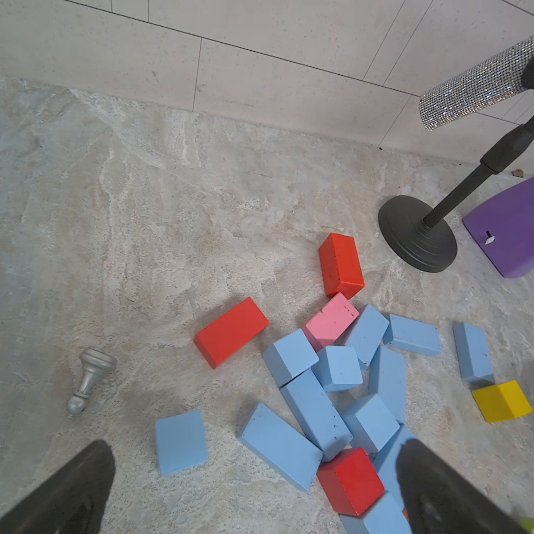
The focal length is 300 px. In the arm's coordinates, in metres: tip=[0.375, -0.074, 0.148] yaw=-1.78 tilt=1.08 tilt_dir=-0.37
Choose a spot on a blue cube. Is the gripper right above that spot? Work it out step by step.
Blue cube: pixel (181, 436)
Going straight down, the gripper lands at: (197, 471)
Offset right in the image ≈ -0.015 m
Offset up in the image ≈ 0.015 m
Image right, in the arm's axes = (cos(yaw), sin(yaw)) = (cos(-1.78), sin(-1.78)) = (-0.208, -0.978)
Image up, in the arm's axes = (-sin(yaw), cos(yaw)) = (0.978, -0.208)
Move = offset right * image right + offset up * image up = -0.015 * (-0.208, -0.978) + 0.015 * (0.978, -0.208) = (0.018, 0.012) m
Goal = tip + move = (0.375, -0.074) + (0.018, 0.012) = (0.393, -0.062) m
Distance to move = sqrt(0.018^2 + 0.012^2) = 0.022 m
Lined up (within 0.02 m)? 0.022 >= 0.02, so no
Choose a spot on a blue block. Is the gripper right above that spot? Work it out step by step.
Blue block: pixel (273, 440)
Going straight down, the gripper lands at: (197, 471)
Offset right in the image ≈ 0.050 m
Offset up in the image ≈ 0.018 m
Image right, in the arm's axes = (cos(yaw), sin(yaw)) = (cos(-1.78), sin(-1.78)) = (-0.208, -0.978)
Image up, in the arm's axes = (-sin(yaw), cos(yaw)) = (0.978, -0.208)
Move = offset right * image right + offset up * image up = 0.050 * (-0.208, -0.978) + 0.018 * (0.978, -0.208) = (0.007, -0.053) m
Goal = tip + move = (0.375, -0.074) + (0.007, -0.053) = (0.382, -0.127) m
Distance to move = sqrt(0.007^2 + (-0.053)^2) = 0.053 m
Lined up (within 0.02 m)? 0.053 >= 0.02, so no
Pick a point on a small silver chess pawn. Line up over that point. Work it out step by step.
Small silver chess pawn: pixel (98, 364)
Going straight down, the gripper lands at: (197, 471)
Offset right in the image ≈ -0.074 m
Offset up in the image ≈ 0.054 m
Image right, in the arm's axes = (cos(yaw), sin(yaw)) = (cos(-1.78), sin(-1.78)) = (-0.208, -0.978)
Image up, in the arm's axes = (-sin(yaw), cos(yaw)) = (0.978, -0.208)
Move = offset right * image right + offset up * image up = -0.074 * (-0.208, -0.978) + 0.054 * (0.978, -0.208) = (0.068, 0.061) m
Goal = tip + move = (0.375, -0.074) + (0.068, 0.061) = (0.443, -0.013) m
Distance to move = sqrt(0.068^2 + 0.061^2) = 0.091 m
Already lined up (within 0.02 m)? 0.091 >= 0.02, so no
